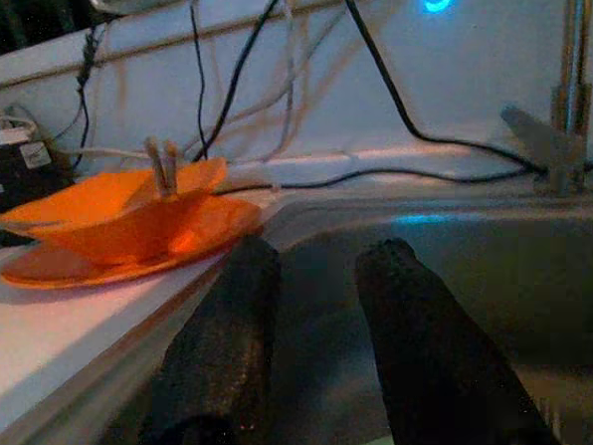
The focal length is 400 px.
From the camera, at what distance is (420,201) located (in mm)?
382

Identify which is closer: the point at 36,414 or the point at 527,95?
the point at 36,414

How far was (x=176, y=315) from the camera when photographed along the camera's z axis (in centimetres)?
26.2

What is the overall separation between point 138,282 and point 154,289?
2.3 centimetres

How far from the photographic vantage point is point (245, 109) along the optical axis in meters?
0.479

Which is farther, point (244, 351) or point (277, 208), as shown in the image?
point (277, 208)

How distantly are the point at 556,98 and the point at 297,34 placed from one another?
0.839 feet

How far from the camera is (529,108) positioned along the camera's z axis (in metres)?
0.380

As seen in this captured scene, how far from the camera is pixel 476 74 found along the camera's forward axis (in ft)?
1.266

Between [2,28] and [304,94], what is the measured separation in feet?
2.003

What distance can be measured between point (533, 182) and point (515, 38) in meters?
0.135

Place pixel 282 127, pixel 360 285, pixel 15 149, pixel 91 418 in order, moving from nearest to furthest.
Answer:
pixel 360 285 → pixel 91 418 → pixel 282 127 → pixel 15 149

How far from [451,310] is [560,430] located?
358mm

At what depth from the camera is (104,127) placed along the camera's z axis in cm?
58.2

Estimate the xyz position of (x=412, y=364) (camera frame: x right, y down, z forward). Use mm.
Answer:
(20, 24, 67)

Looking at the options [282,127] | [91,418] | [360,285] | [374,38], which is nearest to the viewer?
[360,285]

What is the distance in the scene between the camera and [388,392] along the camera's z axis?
0.243 feet

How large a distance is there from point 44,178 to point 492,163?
61.5 centimetres

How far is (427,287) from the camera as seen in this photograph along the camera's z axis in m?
0.078

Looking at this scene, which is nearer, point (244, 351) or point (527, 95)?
point (244, 351)

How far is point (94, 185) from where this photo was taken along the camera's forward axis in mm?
427

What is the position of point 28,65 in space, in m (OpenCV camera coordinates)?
(-0.428, -0.251, 0.625)

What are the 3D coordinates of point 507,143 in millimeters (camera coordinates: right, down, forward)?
(210, -78, 392)
